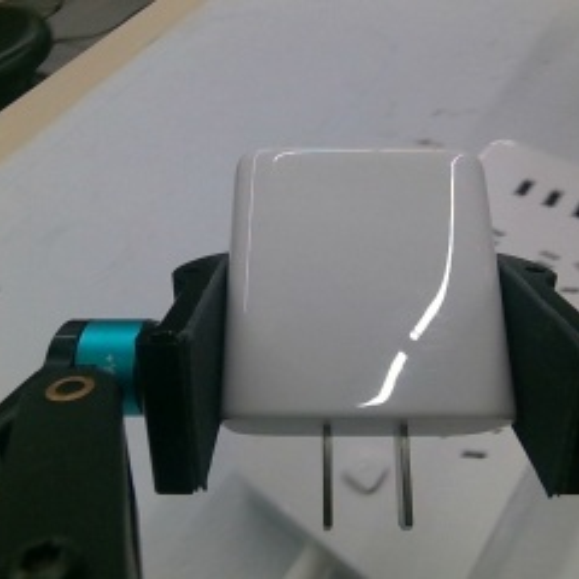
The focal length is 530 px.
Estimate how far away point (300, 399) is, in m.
0.09
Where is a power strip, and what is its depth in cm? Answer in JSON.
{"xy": [572, 215], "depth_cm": 24.5}
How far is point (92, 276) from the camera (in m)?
0.29
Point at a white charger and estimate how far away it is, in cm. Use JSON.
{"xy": [365, 336], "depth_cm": 9.2}
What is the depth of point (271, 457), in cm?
18.5
